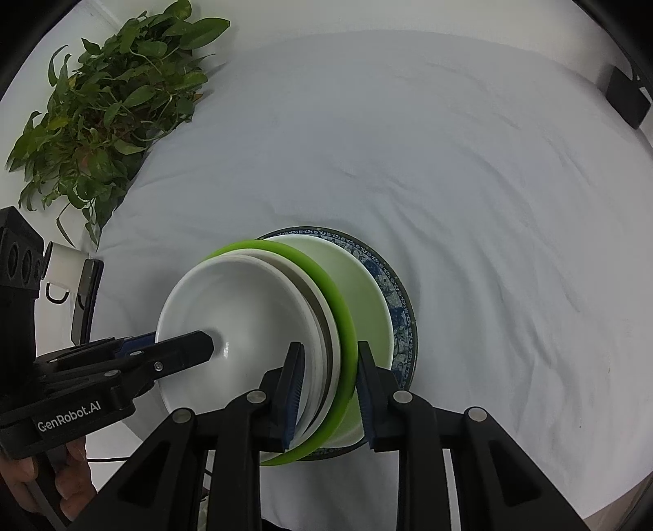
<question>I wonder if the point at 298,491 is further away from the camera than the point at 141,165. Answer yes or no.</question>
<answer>No.</answer>
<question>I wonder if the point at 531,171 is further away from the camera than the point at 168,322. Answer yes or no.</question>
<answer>Yes.</answer>
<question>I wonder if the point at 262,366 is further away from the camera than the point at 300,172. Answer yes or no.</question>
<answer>No.</answer>
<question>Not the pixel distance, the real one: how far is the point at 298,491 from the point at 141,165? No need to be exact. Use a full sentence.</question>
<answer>Going straight from the point at 298,491 to the point at 141,165 covers 67 cm.</answer>
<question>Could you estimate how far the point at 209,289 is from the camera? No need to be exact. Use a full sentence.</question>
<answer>By my estimate, the point at 209,289 is 15 cm from the camera.</answer>
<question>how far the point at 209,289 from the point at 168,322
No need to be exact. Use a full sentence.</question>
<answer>A straight line from the point at 209,289 to the point at 168,322 would be 4 cm long.</answer>
